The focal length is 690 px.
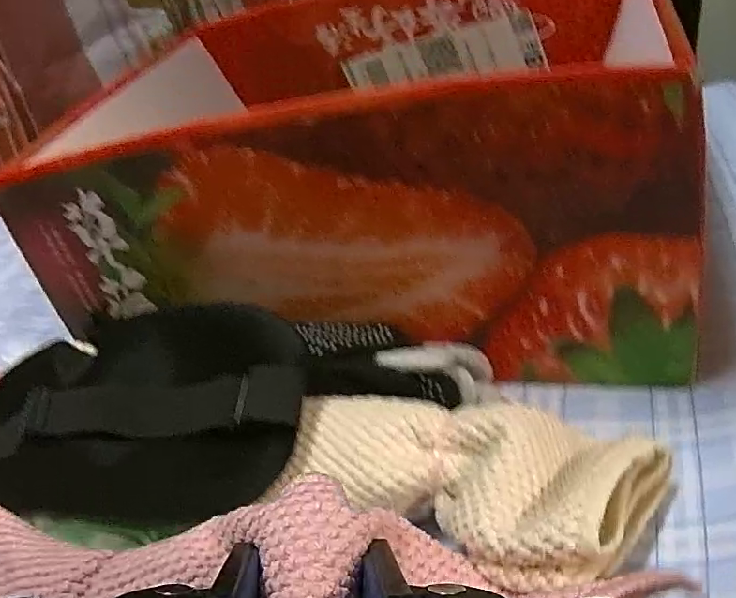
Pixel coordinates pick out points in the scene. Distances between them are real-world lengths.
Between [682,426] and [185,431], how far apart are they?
0.598 ft

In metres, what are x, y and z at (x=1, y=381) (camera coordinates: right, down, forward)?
(-0.187, 0.038, 0.322)

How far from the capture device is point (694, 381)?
0.252 m

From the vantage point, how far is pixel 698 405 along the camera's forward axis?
24.3 centimetres

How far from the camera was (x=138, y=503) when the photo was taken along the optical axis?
238mm

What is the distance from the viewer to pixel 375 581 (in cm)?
10.8

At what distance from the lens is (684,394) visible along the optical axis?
25.0 centimetres

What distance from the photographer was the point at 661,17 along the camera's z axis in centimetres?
24.6

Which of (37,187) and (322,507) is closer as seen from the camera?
(322,507)

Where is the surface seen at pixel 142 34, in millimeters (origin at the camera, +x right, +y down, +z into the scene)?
(-291, -362, 856)

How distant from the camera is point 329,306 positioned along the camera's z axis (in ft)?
0.923

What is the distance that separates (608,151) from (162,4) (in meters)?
0.835

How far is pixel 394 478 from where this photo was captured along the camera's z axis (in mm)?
219

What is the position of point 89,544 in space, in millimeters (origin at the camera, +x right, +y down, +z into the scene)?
(-111, 97, 253)

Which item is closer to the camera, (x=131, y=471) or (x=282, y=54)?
(x=131, y=471)

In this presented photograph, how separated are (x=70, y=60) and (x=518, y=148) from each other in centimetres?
73.7

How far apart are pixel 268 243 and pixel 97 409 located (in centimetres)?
9.5

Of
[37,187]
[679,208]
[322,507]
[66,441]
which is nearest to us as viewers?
[322,507]

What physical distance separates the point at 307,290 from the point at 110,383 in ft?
0.294

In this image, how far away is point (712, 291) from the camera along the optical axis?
292 millimetres

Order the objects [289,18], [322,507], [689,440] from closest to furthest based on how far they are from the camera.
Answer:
[322,507] → [689,440] → [289,18]

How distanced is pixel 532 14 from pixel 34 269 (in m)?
0.316

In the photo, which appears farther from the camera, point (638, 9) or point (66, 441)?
point (638, 9)
